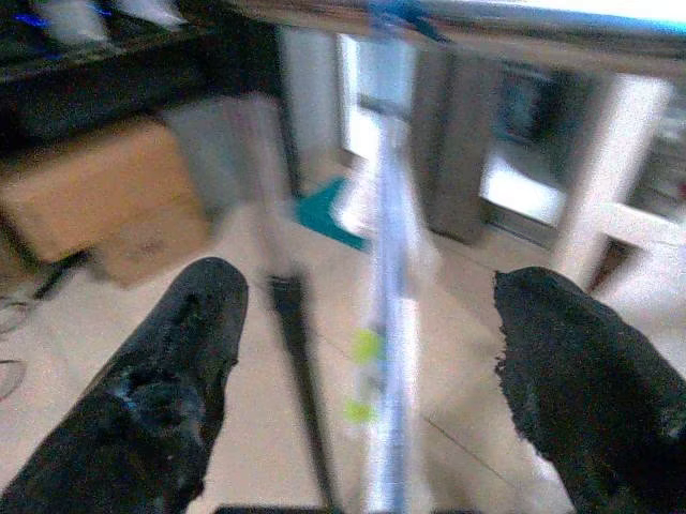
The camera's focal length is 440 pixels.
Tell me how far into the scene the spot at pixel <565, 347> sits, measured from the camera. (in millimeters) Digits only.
75

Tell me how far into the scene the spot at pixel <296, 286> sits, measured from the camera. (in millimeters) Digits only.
295

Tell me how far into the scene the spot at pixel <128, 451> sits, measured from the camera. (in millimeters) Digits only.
62

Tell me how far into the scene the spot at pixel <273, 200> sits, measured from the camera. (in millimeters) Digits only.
252

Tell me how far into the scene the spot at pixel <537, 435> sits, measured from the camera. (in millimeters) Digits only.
79

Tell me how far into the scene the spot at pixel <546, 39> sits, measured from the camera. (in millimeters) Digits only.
115

